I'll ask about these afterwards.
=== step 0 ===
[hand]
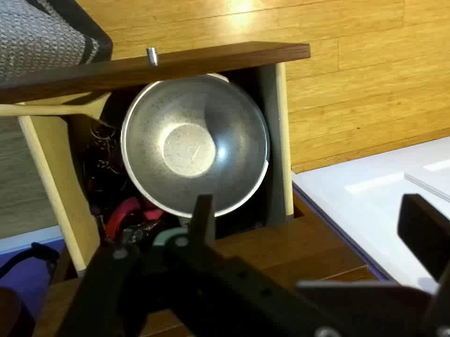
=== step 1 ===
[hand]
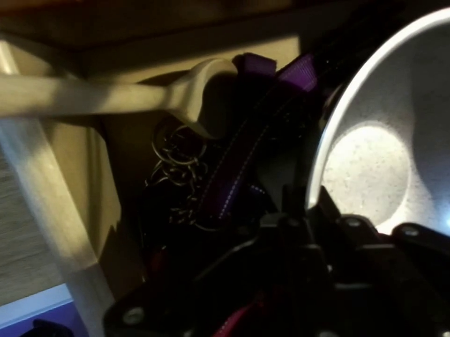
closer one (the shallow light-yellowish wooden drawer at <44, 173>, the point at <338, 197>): The shallow light-yellowish wooden drawer at <44, 173>
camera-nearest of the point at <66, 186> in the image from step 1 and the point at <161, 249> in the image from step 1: The point at <66, 186> in the image from step 1
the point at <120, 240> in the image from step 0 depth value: 20.9 in
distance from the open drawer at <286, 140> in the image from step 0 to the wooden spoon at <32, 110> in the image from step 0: 11.4 in
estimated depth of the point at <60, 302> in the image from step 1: 41.1 in
